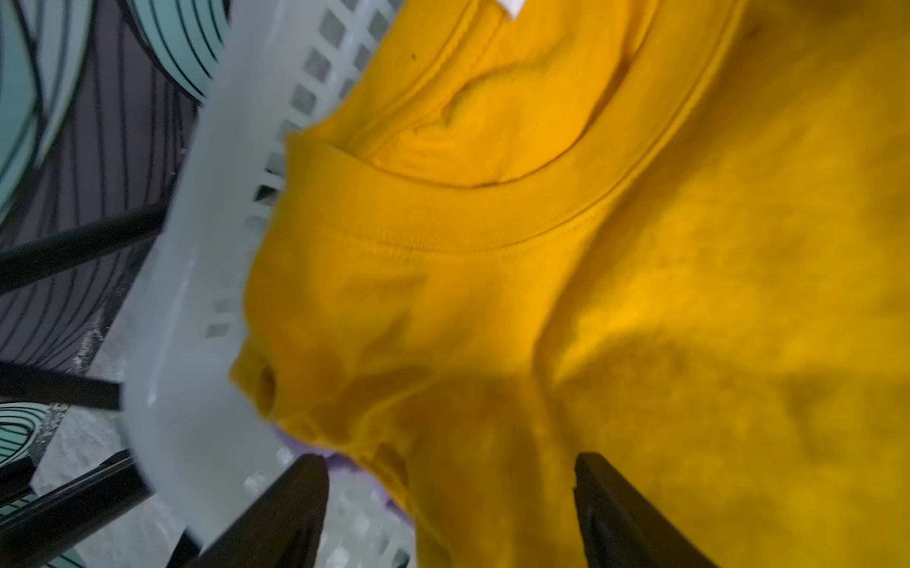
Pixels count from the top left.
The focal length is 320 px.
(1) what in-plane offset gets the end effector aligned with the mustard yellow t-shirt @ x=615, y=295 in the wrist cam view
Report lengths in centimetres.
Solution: Right: 5.6cm / up: 3.6cm.
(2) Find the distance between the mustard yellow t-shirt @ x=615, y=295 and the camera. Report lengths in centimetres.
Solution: 10.8cm.
